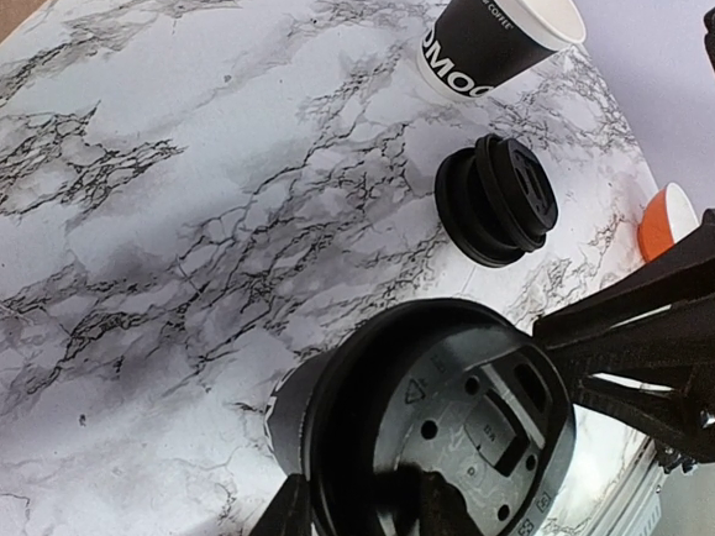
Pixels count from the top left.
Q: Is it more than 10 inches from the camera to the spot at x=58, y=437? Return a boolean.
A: false
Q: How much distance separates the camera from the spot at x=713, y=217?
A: The depth is 4.4 inches.
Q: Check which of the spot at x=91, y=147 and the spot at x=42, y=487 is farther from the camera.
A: The spot at x=91, y=147 is farther.
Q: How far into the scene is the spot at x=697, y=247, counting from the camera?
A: I'd estimate 4.2 inches.
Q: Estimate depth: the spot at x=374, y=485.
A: Close to 3.3 inches.
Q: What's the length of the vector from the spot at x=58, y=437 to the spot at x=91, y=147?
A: Roughly 5.7 inches in a straight line.
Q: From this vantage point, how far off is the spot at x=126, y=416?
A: Somewhere near 6.4 inches.
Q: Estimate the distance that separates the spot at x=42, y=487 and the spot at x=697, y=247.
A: Around 11.1 inches, point to point.
